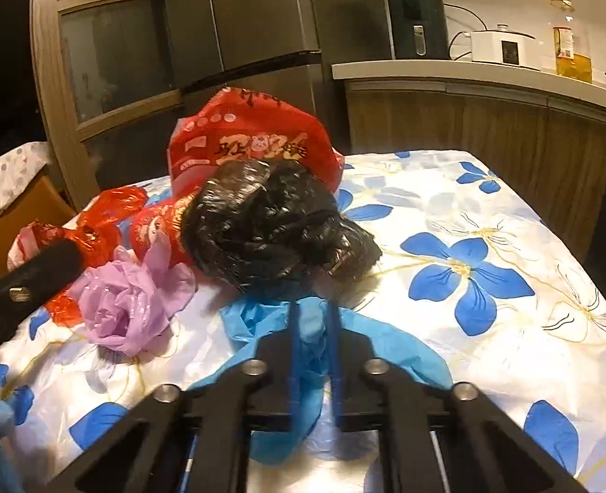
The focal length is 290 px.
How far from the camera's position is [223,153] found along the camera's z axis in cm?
20.5

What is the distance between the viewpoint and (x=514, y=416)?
88 millimetres

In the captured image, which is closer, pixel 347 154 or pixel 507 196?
pixel 507 196

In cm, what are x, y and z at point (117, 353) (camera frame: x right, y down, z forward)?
(-12.1, 7.0, 15.1)

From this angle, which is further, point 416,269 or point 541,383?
point 416,269

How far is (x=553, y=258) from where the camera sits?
0.175 metres

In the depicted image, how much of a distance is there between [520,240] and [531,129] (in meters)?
0.597

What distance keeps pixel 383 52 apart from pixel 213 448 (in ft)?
4.393

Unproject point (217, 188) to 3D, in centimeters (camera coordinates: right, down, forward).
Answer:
(-4.3, -2.9, 14.1)

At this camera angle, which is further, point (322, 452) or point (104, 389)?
point (104, 389)

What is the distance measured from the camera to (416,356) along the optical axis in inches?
4.28

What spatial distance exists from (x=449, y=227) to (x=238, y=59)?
0.895m

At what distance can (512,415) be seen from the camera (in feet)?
0.292

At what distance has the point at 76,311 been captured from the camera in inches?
7.08

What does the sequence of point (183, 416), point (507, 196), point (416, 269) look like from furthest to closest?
point (507, 196) → point (416, 269) → point (183, 416)

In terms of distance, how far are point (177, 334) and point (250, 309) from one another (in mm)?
58

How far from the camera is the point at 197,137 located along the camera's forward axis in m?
0.182

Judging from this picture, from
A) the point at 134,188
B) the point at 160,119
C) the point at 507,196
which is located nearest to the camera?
the point at 134,188

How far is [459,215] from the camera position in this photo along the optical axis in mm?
250

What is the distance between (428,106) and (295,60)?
39.6 centimetres

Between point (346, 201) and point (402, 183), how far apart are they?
9.6cm

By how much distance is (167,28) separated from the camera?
3.198ft

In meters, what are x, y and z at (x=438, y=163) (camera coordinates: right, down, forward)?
(0.196, -0.119, 0.375)
